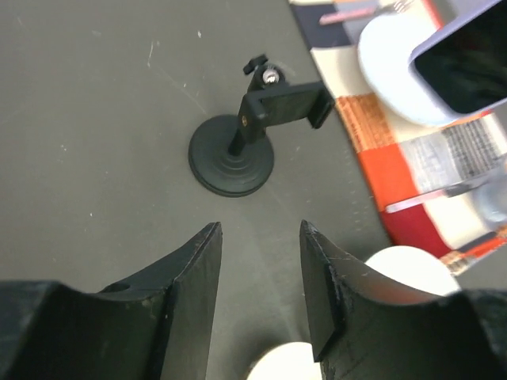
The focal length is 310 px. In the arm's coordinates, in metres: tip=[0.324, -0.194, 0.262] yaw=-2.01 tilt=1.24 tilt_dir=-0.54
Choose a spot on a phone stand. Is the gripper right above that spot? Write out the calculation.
Phone stand: at (231, 156)
Where the gripper would land: (204, 273)
Gap right in the picture ~ 0.022 m
Gap up in the picture ~ 0.143 m
Picture right, in the arm's axes = (cos(yaw), sin(yaw)) = (cos(-2.01), sin(-2.01)) = (-0.425, -0.905)
Picture up, in the arm's axes = (-sin(yaw), cos(yaw)) = (0.905, -0.425)
Move = gap right * picture right + gap up * picture up = 0.022 * (-0.425, -0.905) + 0.143 * (0.905, -0.425) = (0.120, -0.081) m
Target = tip + move = (0.324, -0.194) + (0.120, -0.081) = (0.444, -0.275) m
Distance to move = sqrt(0.120**2 + (-0.081)**2) = 0.145 m
Lined up (within 0.02 m)? 0.145 >= 0.02, so no
